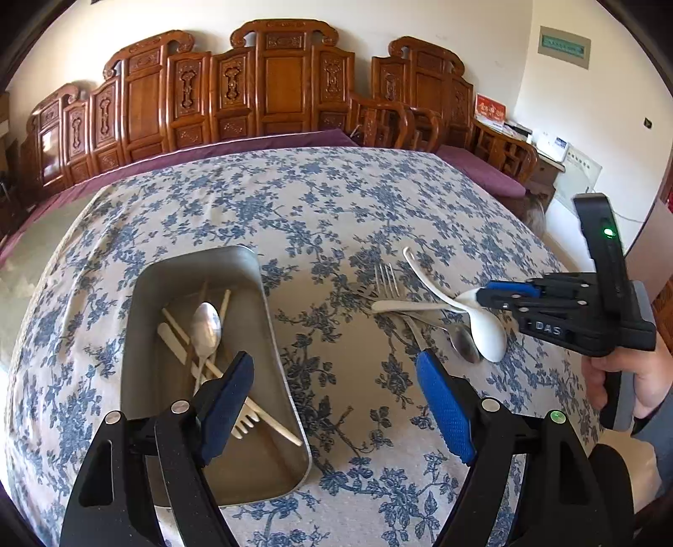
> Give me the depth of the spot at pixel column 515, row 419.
Looks like 6.1 cm.
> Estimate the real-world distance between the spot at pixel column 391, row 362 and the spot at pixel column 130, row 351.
Best guess: 22.3 cm.
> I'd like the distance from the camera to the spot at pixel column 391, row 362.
Looks like 22.2 cm.
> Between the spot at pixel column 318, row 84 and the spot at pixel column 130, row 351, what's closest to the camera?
Should be the spot at pixel column 130, row 351.
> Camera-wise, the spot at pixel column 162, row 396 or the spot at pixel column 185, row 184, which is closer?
The spot at pixel column 162, row 396, it seems.
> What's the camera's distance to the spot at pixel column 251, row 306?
The depth is 24.6 cm.
